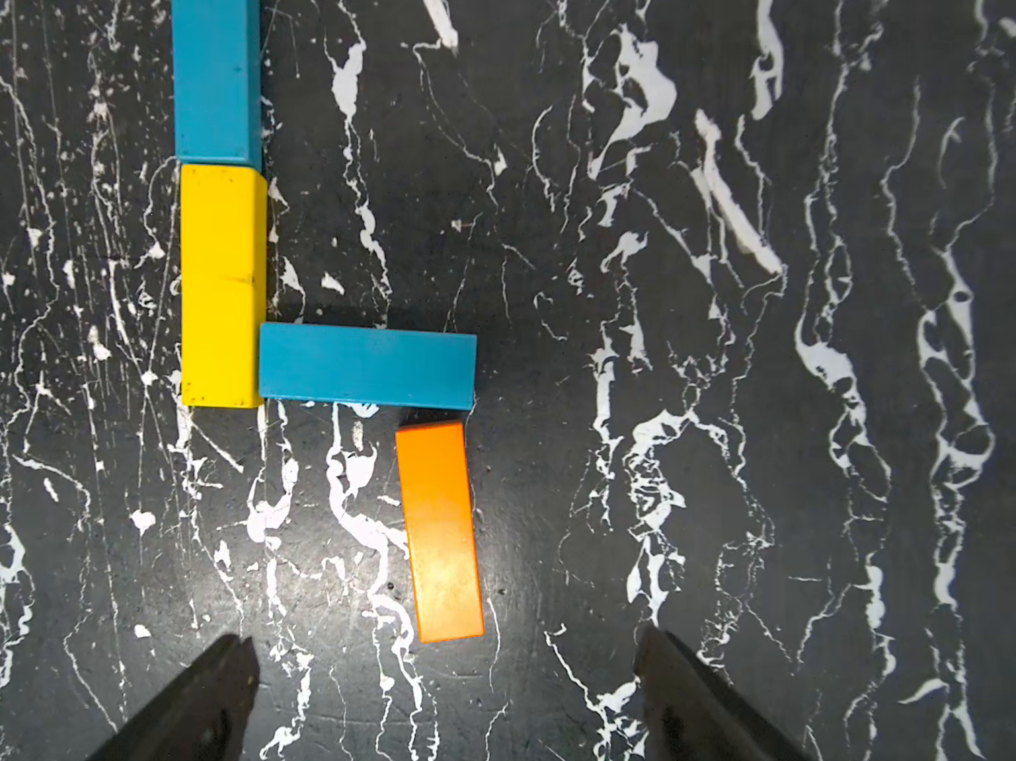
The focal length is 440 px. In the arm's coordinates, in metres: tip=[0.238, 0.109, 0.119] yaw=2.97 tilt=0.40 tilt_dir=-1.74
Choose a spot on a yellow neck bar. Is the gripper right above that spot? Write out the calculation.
Yellow neck bar: at (223, 285)
Spot straight below the gripper: (451, 512)
Offset right in the picture ≈ -0.093 m
Offset up in the picture ≈ 0.088 m
Picture right, in the arm's axes = (cos(yaw), sin(yaw)) = (cos(2.97), sin(2.97)) = (-0.985, 0.171)
Picture up, in the arm's axes = (-sin(yaw), cos(yaw)) = (-0.171, -0.985)
Move = offset right * picture right + offset up * picture up = -0.093 * (-0.985, 0.171) + 0.088 * (-0.171, -0.985) = (0.077, -0.103) m
Goal = tip + move = (0.238, 0.109) + (0.077, -0.103) = (0.315, 0.006) m
Distance to move = sqrt(0.077^2 + (-0.103)^2) = 0.129 m
Lined up (within 0.02 m)? 0.129 >= 0.02, so no
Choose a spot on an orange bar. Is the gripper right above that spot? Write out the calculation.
Orange bar: at (441, 533)
Spot straight below the gripper: (451, 512)
Offset right in the picture ≈ -0.005 m
Offset up in the picture ≈ -0.009 m
Picture right, in the arm's axes = (cos(yaw), sin(yaw)) = (cos(2.97), sin(2.97)) = (-0.985, 0.171)
Picture up, in the arm's axes = (-sin(yaw), cos(yaw)) = (-0.171, -0.985)
Move = offset right * picture right + offset up * picture up = -0.005 * (-0.985, 0.171) + (-0.009) * (-0.171, -0.985) = (0.006, 0.008) m
Goal = tip + move = (0.238, 0.109) + (0.006, 0.008) = (0.244, 0.117) m
Distance to move = sqrt(0.006^2 + 0.008^2) = 0.010 m
Lined up (within 0.02 m)? 0.010 < 0.02, so yes
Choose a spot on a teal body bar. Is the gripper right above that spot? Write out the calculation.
Teal body bar: at (369, 368)
Spot straight below the gripper: (451, 512)
Offset right in the picture ≈ -0.035 m
Offset up in the picture ≈ 0.057 m
Picture right, in the arm's axes = (cos(yaw), sin(yaw)) = (cos(2.97), sin(2.97)) = (-0.985, 0.171)
Picture up, in the arm's axes = (-sin(yaw), cos(yaw)) = (-0.171, -0.985)
Move = offset right * picture right + offset up * picture up = -0.035 * (-0.985, 0.171) + 0.057 * (-0.171, -0.985) = (0.025, -0.062) m
Goal = tip + move = (0.238, 0.109) + (0.025, -0.062) = (0.263, 0.047) m
Distance to move = sqrt(0.025^2 + (-0.062)^2) = 0.067 m
Lined up (within 0.02 m)? 0.067 >= 0.02, so no
